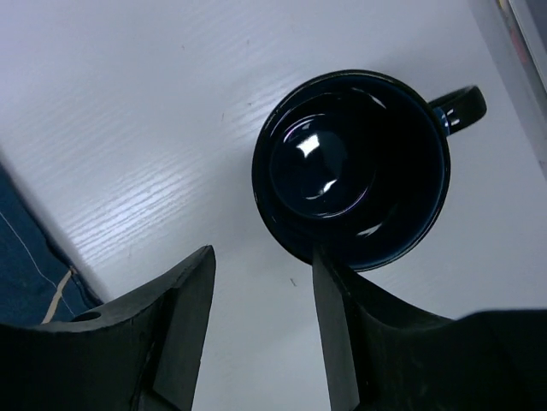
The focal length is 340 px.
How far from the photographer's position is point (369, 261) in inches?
6.33

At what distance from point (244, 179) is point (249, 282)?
73mm

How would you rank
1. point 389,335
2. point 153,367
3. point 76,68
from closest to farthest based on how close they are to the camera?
point 389,335, point 153,367, point 76,68

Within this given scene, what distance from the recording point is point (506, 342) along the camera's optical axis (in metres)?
0.032

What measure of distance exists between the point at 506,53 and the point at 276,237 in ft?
0.700

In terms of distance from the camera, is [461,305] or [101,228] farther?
[461,305]

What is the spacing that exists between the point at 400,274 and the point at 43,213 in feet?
0.829

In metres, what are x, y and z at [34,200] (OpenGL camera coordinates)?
(-0.161, 0.005, -0.223)

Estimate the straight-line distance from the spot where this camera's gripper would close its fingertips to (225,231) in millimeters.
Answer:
90

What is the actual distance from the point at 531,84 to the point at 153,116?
0.264 meters

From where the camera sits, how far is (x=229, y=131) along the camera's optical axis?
0.224 m

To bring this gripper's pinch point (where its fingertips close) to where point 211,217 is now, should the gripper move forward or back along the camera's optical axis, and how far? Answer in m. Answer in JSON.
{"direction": "forward", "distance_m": 0.083}

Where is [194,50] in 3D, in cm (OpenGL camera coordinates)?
(-5.2, 10.1, -21.5)

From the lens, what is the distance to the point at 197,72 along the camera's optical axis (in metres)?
0.217

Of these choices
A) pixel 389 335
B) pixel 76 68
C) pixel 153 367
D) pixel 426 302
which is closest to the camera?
pixel 389 335

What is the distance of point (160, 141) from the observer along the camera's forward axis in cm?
22.2

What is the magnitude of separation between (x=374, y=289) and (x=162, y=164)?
0.573 feet

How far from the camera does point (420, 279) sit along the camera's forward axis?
24.8cm

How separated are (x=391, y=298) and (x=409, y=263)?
17.4 centimetres

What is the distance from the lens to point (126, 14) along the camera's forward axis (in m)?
0.210

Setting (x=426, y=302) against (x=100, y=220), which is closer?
(x=100, y=220)

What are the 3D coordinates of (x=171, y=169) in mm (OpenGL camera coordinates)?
(-69, 25, -225)

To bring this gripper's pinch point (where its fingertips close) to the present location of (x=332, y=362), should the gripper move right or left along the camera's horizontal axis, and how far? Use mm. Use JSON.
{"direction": "right", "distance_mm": 22}

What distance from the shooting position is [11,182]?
22.1cm

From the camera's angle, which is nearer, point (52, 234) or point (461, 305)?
point (52, 234)

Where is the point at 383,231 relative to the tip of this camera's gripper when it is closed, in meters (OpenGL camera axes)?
(0.062, 0.007, -0.029)

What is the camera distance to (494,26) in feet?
0.746
